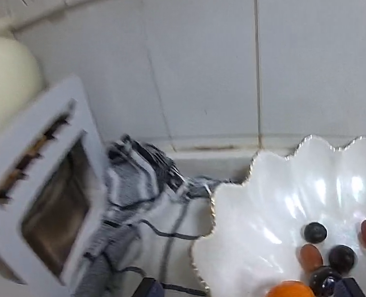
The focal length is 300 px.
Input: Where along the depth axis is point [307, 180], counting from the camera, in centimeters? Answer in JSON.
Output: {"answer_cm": 27.1}
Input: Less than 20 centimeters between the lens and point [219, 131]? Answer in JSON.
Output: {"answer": false}
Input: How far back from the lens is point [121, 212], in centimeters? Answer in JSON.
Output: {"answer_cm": 31.5}
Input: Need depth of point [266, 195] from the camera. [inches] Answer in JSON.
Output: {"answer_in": 10.2}
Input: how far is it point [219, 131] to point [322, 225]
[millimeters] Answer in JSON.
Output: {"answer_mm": 145}
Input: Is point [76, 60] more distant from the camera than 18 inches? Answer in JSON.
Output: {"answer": false}
